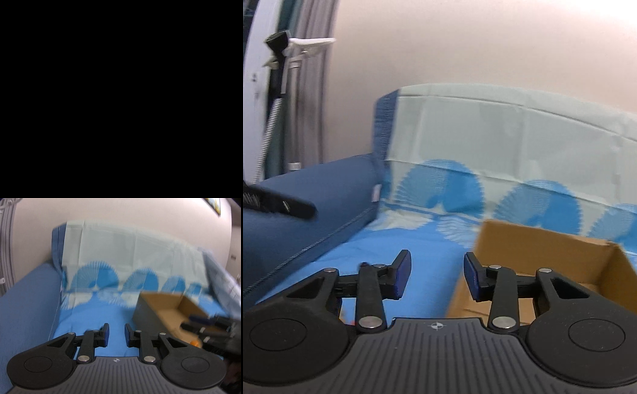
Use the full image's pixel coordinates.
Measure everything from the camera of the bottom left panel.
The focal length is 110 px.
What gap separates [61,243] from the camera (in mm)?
490

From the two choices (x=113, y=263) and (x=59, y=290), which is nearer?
(x=59, y=290)

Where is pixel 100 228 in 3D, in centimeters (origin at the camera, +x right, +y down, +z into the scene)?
(-9.2, -38.0, 52.1)

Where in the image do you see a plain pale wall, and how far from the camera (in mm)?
[120, 211], 611 mm

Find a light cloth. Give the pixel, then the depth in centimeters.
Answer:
[128, 248], 59.8 centimeters

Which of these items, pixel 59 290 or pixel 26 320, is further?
pixel 59 290

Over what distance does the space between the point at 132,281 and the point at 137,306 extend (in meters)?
0.255

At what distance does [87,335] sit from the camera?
0.304 feet

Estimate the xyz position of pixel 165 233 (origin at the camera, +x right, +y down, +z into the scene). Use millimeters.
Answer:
(402, -550, 760)

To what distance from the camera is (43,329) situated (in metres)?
0.244

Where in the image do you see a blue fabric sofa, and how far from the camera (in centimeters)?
(27, 294), 25.2 centimeters

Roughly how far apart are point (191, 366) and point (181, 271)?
35.10 inches

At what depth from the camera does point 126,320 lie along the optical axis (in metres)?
0.479

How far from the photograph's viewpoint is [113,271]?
618mm

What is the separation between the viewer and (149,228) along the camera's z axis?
0.716 metres

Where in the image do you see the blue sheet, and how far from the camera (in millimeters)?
(93,315), 467 millimeters

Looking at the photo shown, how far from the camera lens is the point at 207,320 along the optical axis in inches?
6.77

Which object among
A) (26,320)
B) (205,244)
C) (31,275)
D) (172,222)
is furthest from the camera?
(205,244)

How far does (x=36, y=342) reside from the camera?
0.192m

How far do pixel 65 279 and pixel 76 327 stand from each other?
28.0 cm

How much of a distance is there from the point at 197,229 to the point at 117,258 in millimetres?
1014
